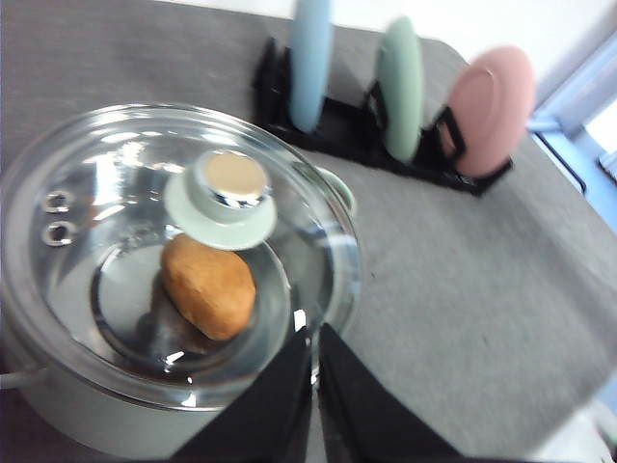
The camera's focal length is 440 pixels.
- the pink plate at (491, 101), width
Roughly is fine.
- Approx. 123 mm.
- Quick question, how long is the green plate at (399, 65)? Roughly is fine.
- Approx. 195 mm.
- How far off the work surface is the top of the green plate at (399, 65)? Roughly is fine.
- Approx. 188 mm.
